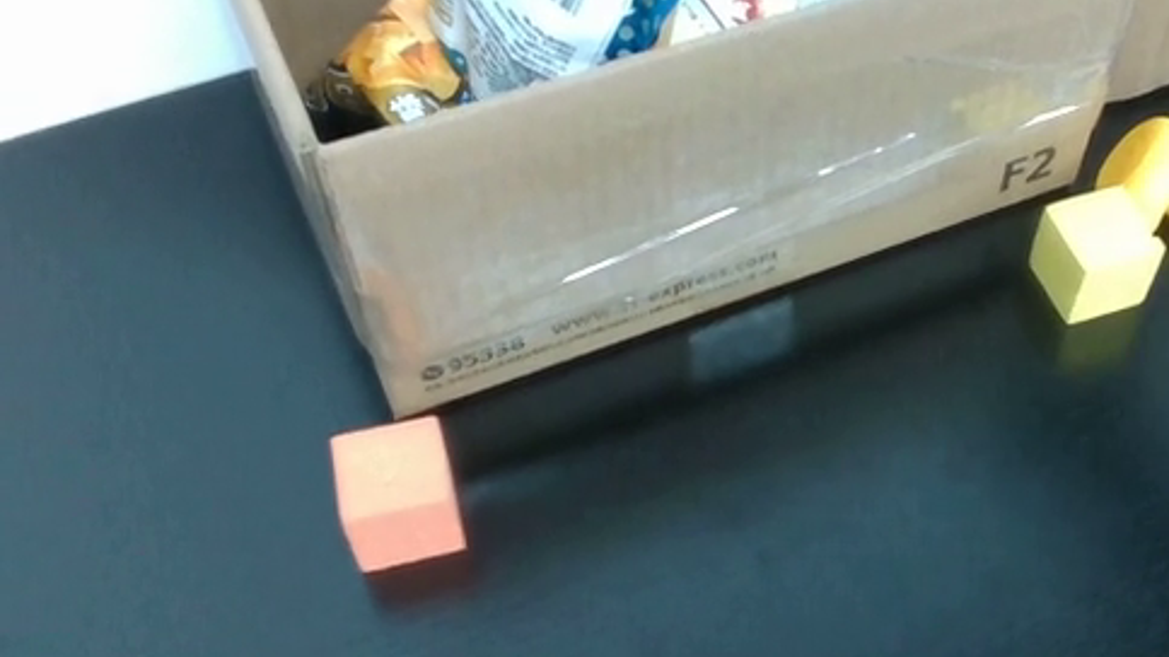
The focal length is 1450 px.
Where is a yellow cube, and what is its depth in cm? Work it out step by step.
Location: (1097, 252)
Edges: (1035, 274), (1152, 235)
Size in the image = √((1152 - 1035)² + (274 - 235)²) = 123 px
Physical size ≈ 5.0 cm
Depth = focal length × physical size / size in the image = 1450 × 5.0 / 123 = 58.9 cm
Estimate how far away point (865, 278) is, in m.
0.61
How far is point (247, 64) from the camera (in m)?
0.67
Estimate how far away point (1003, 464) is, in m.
0.56
